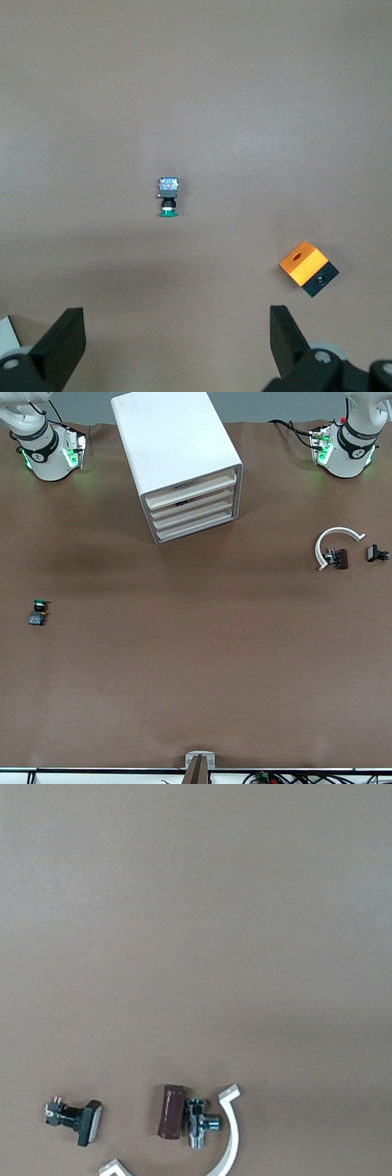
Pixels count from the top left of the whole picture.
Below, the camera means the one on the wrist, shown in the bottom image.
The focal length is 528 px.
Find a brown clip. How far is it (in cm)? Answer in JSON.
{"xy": [174, 1111], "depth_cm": 62.4}
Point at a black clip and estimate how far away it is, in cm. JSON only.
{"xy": [75, 1116], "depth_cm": 63.3}
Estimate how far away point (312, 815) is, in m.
0.582
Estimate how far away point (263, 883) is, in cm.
59.6
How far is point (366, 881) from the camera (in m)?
0.595
